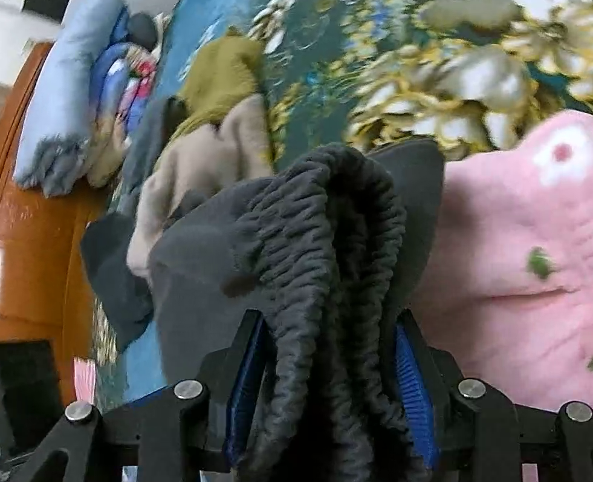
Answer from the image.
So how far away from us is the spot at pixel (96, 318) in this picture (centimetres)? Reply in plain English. Seen from the camera, the spot at pixel (96, 318) lies at a depth of 122.4 cm.
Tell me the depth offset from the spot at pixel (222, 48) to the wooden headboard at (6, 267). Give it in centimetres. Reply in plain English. Behind the spot at pixel (222, 48), at a greater camera distance, sits the wooden headboard at (6, 267), by 50.9 cm.
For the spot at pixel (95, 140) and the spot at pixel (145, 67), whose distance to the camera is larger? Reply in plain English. Checking the spot at pixel (95, 140) against the spot at pixel (145, 67), the farther from the camera turns out to be the spot at pixel (145, 67).
